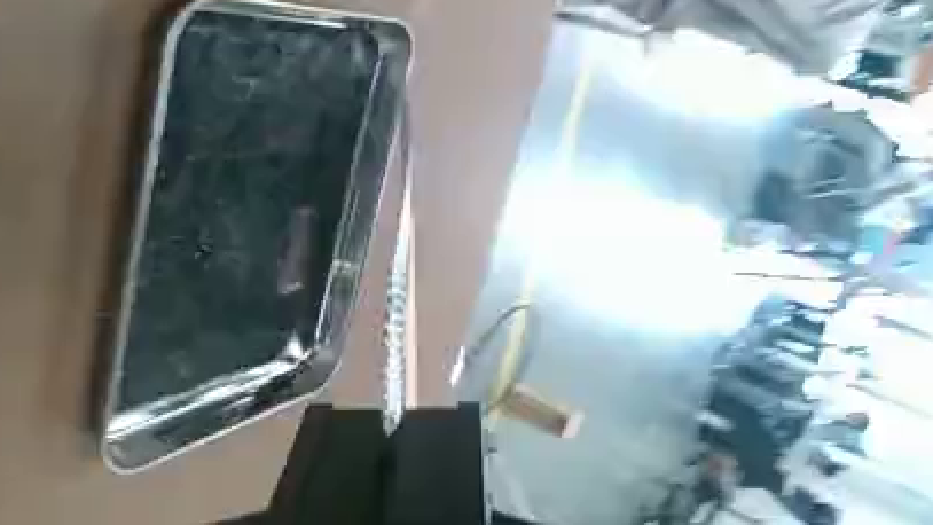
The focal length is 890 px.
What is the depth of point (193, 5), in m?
0.41
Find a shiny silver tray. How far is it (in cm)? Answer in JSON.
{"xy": [276, 104], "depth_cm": 51.6}
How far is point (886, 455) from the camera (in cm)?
591.6
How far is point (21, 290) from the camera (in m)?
0.41
